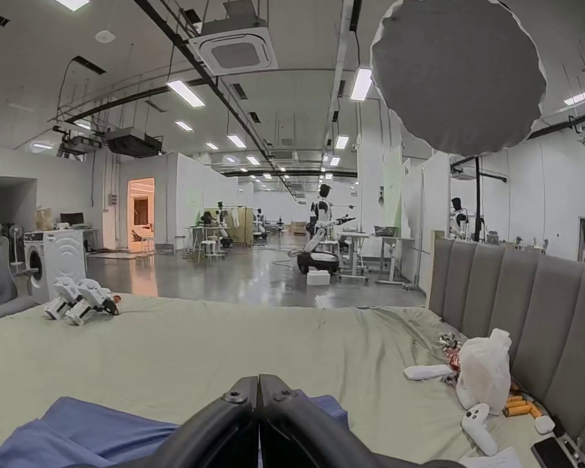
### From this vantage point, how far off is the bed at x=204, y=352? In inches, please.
27.0 in

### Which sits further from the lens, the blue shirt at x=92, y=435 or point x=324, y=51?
Point x=324, y=51

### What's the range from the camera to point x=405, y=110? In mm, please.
1132 mm

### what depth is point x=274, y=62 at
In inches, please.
130.9 in

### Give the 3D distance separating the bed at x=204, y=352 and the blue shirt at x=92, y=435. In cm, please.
42.6 cm

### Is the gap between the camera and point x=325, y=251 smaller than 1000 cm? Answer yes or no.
Yes

